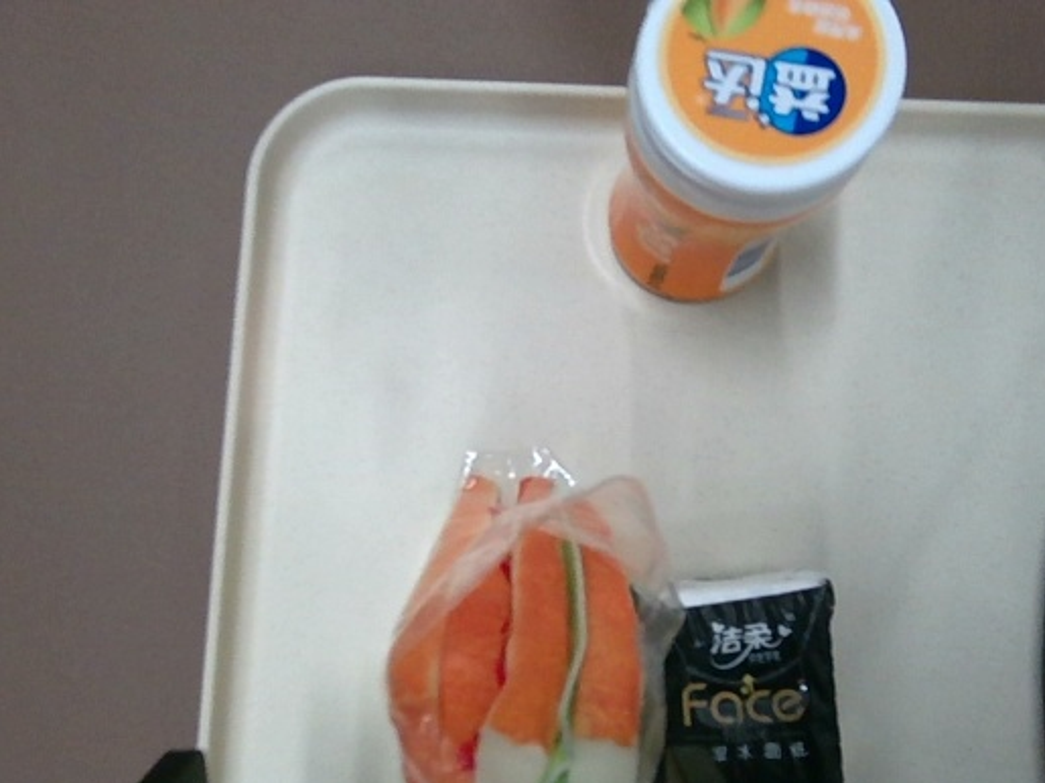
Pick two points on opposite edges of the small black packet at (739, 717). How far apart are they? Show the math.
True size ≈ 4.3 cm
Edges: (669, 723), (837, 711)
Apparent size = √((837 - 669)² + (723 - 711)²) = 168 px
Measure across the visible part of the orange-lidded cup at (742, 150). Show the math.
True size ≈ 4.8 cm
Edges: (628, 150), (869, 150)
Apparent size = 869 - 628 = 241 px
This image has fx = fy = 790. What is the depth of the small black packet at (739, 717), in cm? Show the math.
Distance from the camera = focal length × true size / apparent size = 790 × 4.3 / 168 = 20.2 cm
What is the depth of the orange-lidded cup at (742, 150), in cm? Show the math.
Distance from the camera = focal length × true size / apparent size = 790 × 4.8 / 241 = 15.7 cm
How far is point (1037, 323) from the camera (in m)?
0.229
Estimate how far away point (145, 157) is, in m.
0.249
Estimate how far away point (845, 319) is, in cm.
23.2
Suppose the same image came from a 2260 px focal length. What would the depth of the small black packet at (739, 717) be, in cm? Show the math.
Distance from the camera = focal length × true size / apparent size = 2260 × 4.3 / 168 = 57.8 cm
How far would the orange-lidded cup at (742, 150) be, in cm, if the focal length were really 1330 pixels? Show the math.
Distance from the camera = focal length × true size / apparent size = 1330 × 4.8 / 241 = 26.5 cm
